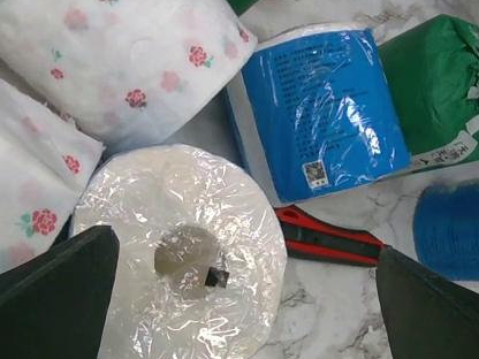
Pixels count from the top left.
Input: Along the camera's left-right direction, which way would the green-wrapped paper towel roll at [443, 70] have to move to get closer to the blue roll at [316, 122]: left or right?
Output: left
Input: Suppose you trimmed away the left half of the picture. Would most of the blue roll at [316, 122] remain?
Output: yes
